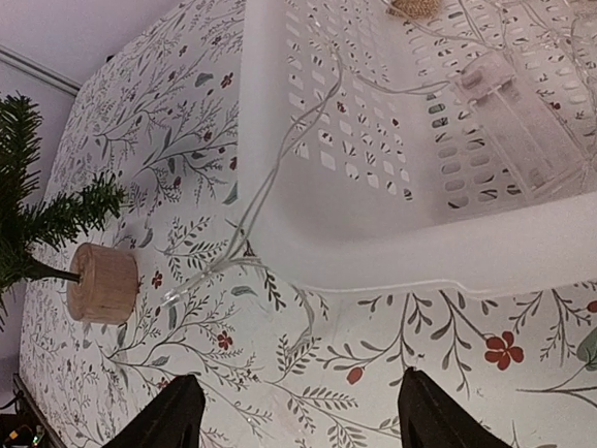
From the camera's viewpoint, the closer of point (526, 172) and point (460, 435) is point (460, 435).
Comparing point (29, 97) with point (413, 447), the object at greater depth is point (29, 97).
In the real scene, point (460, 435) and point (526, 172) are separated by 140 millimeters, point to point.
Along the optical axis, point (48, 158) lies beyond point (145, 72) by 255 millimeters.
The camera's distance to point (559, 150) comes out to 141 millimeters.
